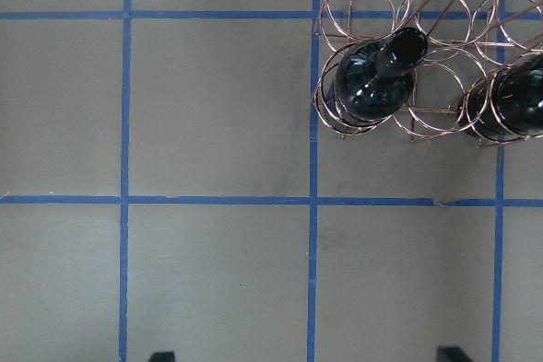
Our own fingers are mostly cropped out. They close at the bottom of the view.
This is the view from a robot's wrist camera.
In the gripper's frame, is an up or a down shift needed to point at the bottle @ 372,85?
Up.
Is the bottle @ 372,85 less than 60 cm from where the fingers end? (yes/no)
Yes.
